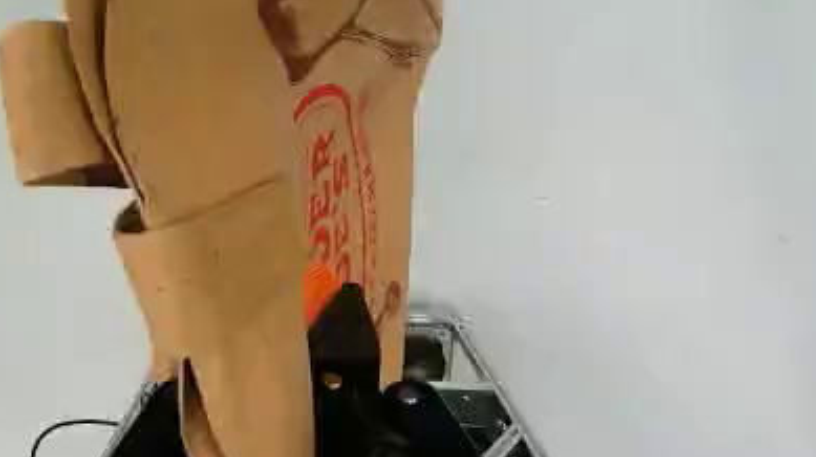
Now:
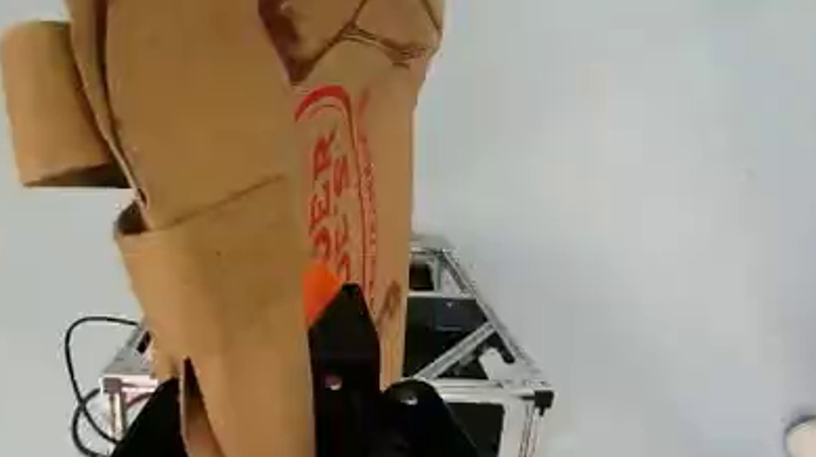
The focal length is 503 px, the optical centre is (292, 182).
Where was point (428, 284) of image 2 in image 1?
[441, 368]
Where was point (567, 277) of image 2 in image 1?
[588, 348]
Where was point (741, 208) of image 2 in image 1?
[771, 273]
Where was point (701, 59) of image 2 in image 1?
[724, 118]
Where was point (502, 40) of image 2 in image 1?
[513, 99]
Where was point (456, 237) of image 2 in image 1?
[467, 308]
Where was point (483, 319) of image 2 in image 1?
[506, 420]
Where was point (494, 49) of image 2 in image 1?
[504, 107]
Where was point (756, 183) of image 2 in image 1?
[786, 247]
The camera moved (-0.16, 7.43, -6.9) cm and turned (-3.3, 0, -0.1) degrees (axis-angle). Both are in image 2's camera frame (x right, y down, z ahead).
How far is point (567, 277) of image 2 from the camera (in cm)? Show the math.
Match in image 1: (588, 348)
Lens distortion: small
Corrected for the turn = (588, 348) rotated by (3.3, 0, 0.1) degrees = (583, 317)
Disparity in y = 317 − 277 = 40 px
Pixels from centre = 317 − 182 = 135 px
Depth = (focal length × move down − pixels from centre × move ahead) ÷ disparity = (503 × 7.43 − 135 × (-6.9)) ÷ 40 = (3737.29 − (-931.5)) ÷ 40 = 4668.79 ÷ 40 = 116.7 cm
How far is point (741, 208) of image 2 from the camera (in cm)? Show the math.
Match in image 1: (771, 273)
Lens distortion: too large to triangulate
Estimated depth ≈ 111.1 cm
